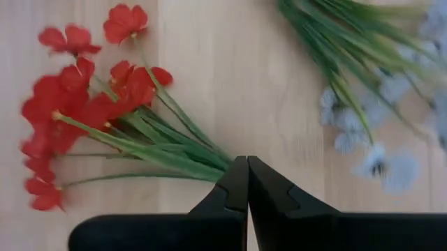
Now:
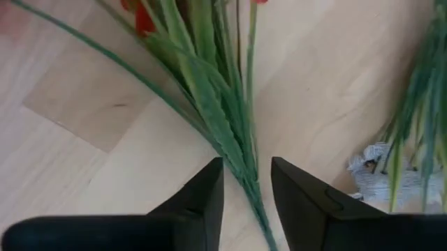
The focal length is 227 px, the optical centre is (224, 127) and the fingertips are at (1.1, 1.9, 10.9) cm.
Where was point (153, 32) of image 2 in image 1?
[122, 150]
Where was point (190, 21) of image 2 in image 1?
[139, 130]
